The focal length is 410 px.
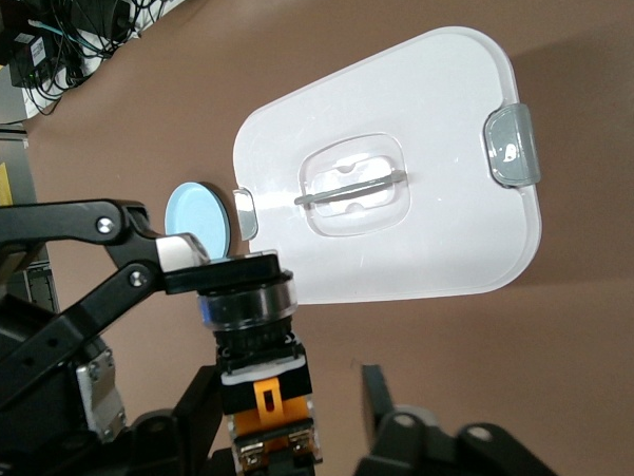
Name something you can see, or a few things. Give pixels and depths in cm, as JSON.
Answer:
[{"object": "orange switch", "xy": [260, 376], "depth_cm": 12.7}]

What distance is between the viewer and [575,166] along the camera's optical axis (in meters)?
0.433

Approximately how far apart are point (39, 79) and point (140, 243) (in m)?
1.235

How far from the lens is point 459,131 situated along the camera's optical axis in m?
0.350

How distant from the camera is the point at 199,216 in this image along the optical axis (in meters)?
0.778

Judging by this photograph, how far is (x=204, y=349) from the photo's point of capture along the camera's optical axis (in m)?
0.844

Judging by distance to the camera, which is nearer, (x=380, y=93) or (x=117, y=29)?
(x=380, y=93)

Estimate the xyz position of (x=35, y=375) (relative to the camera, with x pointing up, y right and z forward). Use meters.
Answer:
(-0.043, -0.088, 0.127)

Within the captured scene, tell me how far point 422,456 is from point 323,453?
670mm

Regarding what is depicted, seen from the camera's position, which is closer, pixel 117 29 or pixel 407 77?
pixel 407 77

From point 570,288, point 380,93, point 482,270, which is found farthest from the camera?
point 570,288

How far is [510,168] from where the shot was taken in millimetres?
328

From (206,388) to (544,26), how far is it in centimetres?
49.3

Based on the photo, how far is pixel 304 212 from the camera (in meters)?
0.459

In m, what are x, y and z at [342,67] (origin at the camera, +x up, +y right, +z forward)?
(0.244, 0.036, 0.578)

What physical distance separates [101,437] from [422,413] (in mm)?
521

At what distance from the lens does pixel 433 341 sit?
55.3 centimetres

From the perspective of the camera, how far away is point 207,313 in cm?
13.4
